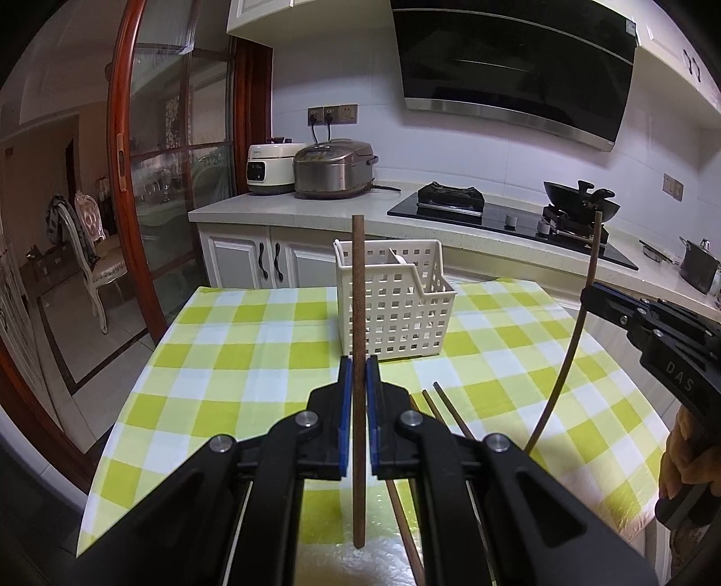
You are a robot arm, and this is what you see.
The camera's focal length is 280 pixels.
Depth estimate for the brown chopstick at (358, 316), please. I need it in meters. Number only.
0.123
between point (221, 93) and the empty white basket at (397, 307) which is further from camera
point (221, 93)
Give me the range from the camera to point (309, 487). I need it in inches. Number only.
8.6
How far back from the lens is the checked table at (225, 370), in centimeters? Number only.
34.9
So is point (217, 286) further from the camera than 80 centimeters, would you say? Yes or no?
Yes
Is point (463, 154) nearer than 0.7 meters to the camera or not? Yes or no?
No
